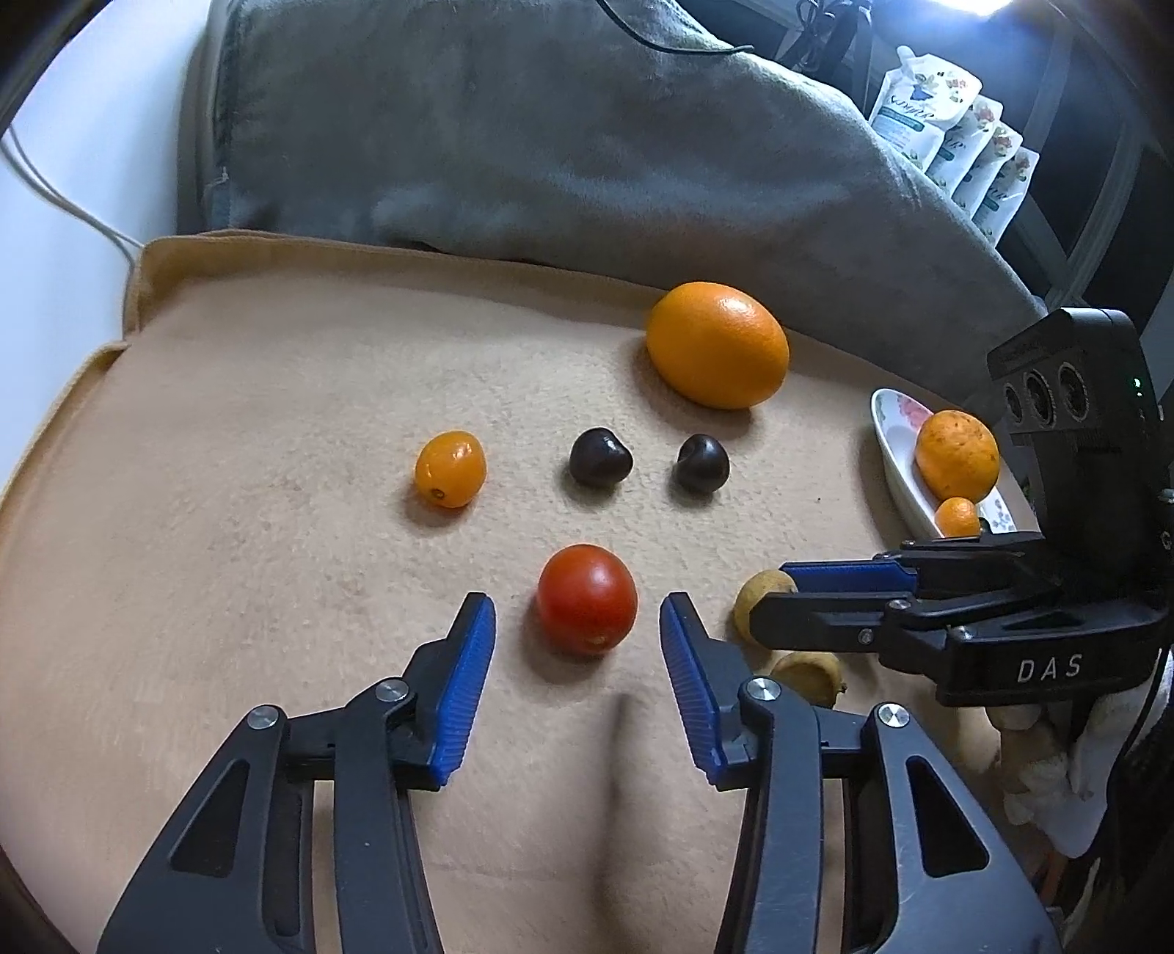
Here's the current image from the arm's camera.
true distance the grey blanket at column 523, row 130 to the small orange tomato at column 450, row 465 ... 181 millimeters
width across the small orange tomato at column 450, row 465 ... 24 millimeters
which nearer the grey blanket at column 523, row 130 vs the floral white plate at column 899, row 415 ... the grey blanket
